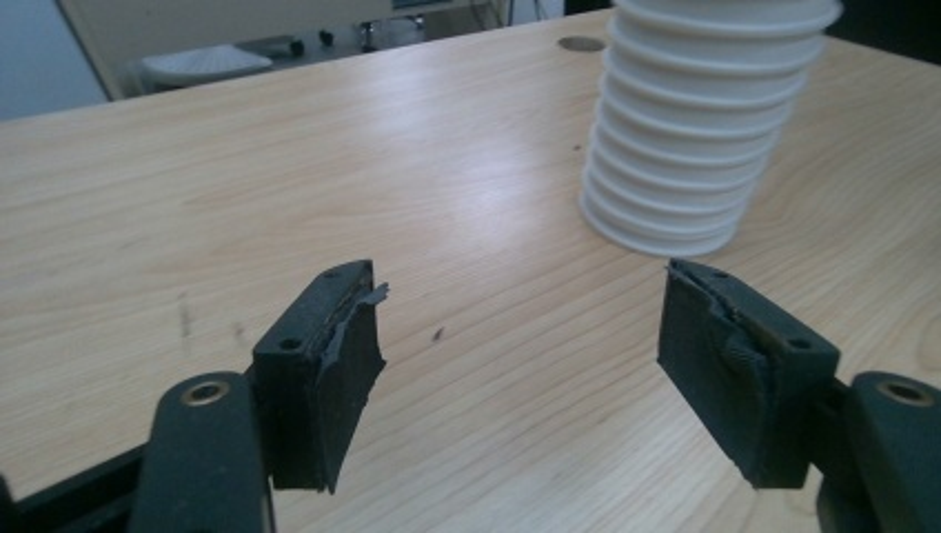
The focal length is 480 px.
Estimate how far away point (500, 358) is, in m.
0.202
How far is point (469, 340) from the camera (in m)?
0.209
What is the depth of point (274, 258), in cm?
24.8
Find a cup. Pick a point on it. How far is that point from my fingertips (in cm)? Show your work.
Where the fingertips would meet: pixel (511, 298), depth ≈ 11.4 cm
Cup: pixel (706, 58), depth ≈ 18.5 cm
Forward = object depth - fingertip depth = 18.5 - 11.4 = 7.1 cm
Right of the fingertips ≈ 8.2 cm
Down from the fingertips ≈ -8.8 cm
Distance = sqrt(forward^2 + right^2 + down^2) = sqrt(7.1^2 + 8.2^2 + (-8.8)^2) = 14.0 cm
